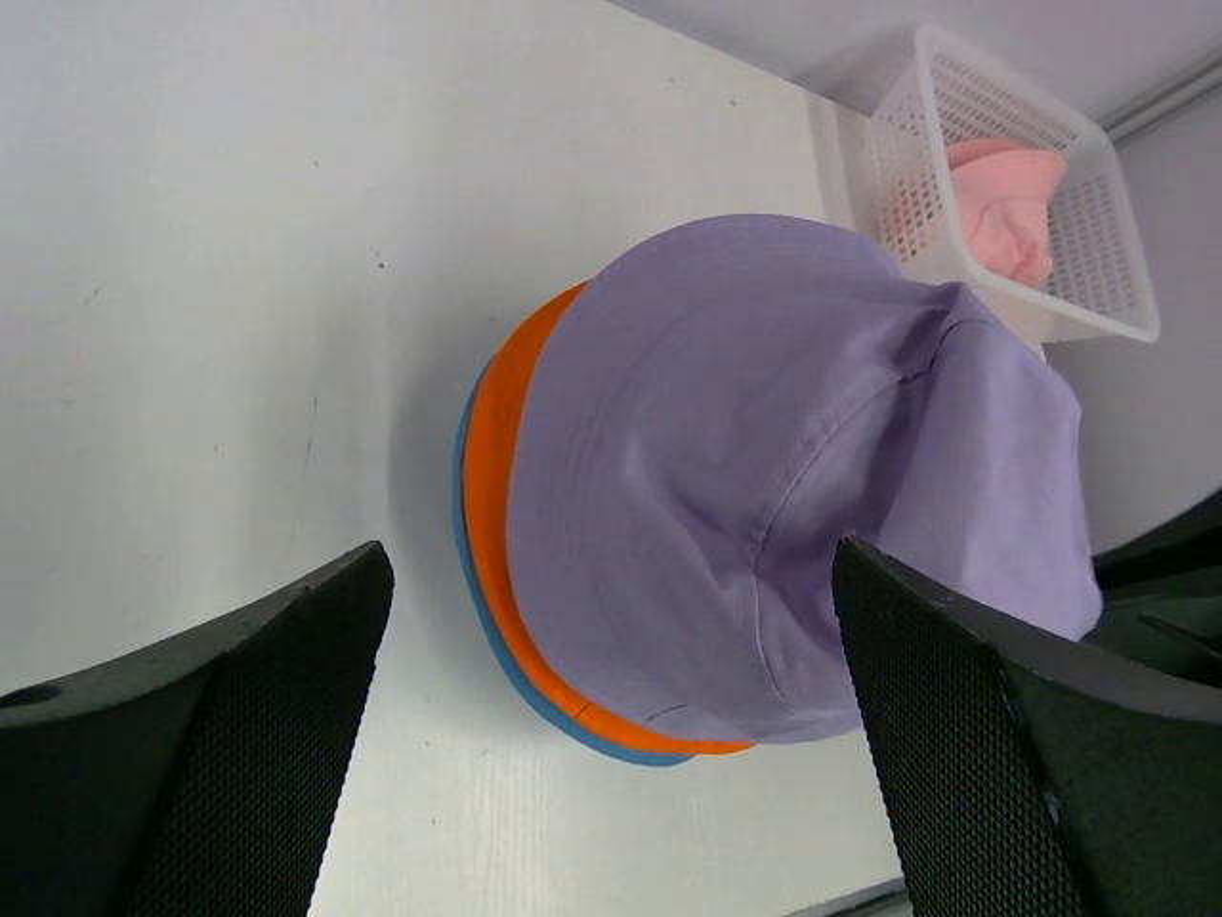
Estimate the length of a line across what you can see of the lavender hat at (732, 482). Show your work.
True size ≈ 21.2 cm
Endpoints: (511, 507), (1078, 444)
Size in the image = √((1078 - 511)² + (507 - 444)²) = 570 px
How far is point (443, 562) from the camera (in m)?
0.428
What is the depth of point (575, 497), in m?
0.298
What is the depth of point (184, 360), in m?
0.385
